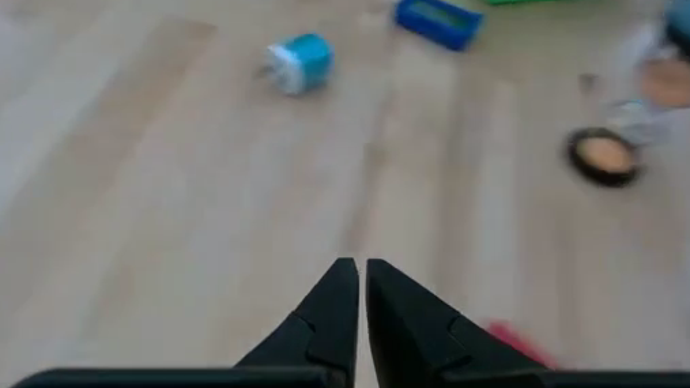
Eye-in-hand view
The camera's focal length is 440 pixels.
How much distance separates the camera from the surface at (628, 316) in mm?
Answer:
About 229 mm.
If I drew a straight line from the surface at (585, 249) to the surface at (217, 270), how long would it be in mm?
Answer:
approx 201 mm
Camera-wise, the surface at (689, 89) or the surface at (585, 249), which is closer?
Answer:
The surface at (585, 249), I think.
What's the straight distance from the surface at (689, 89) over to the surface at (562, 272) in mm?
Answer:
It comes to 216 mm.
